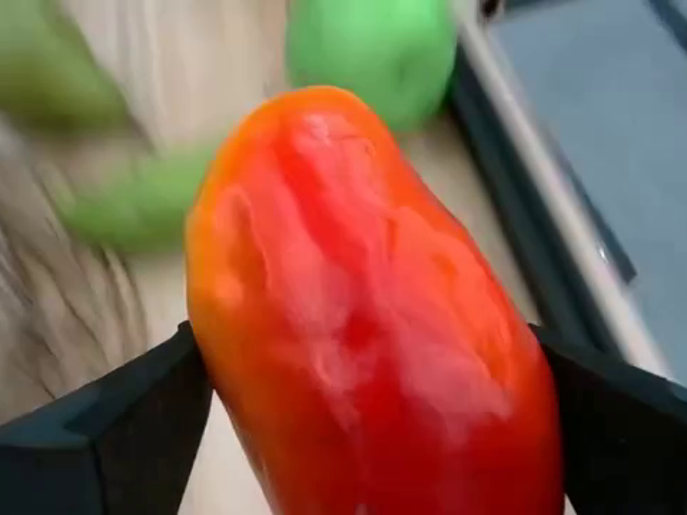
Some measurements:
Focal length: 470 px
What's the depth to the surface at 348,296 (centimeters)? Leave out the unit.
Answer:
7.6
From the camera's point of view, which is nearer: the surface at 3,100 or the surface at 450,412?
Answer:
surface at 450,412
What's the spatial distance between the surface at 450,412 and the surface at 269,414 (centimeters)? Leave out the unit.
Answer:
3.0
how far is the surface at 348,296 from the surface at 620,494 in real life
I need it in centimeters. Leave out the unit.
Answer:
5.4
